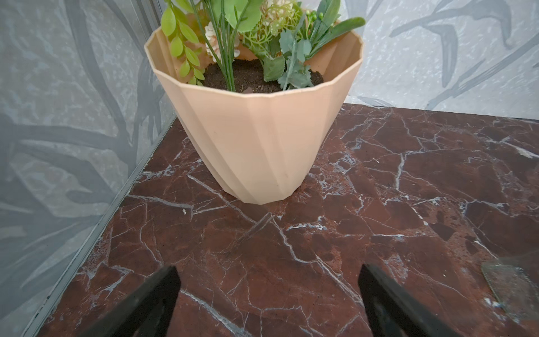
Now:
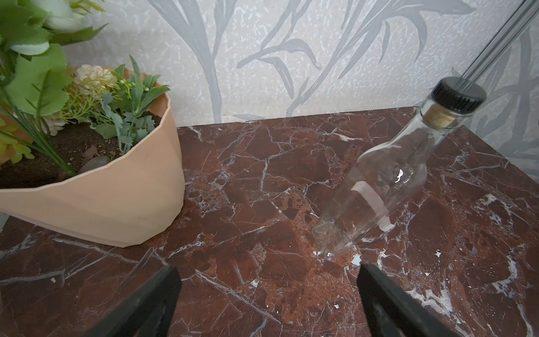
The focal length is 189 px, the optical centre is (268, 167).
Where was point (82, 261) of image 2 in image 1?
[207, 202]
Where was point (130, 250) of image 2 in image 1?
[249, 207]
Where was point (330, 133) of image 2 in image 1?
[498, 142]
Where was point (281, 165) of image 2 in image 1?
[424, 165]
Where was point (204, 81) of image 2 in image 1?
hidden
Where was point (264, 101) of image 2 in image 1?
[404, 85]
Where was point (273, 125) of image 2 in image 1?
[409, 115]
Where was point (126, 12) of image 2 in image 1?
out of view
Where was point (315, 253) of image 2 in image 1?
[488, 301]
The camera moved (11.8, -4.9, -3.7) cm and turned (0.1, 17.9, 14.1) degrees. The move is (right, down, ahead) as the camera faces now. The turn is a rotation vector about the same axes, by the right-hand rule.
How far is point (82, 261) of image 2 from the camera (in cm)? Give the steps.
Same point in image 1: (207, 202)
Lens distortion: small, but non-square pixels can throw off triangulation
Estimated depth ≈ 27.8 cm
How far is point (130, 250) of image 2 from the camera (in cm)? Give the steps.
Same point in image 1: (249, 207)
Lens distortion: small, but non-square pixels can throw off triangulation
Estimated depth ≈ 29.3 cm
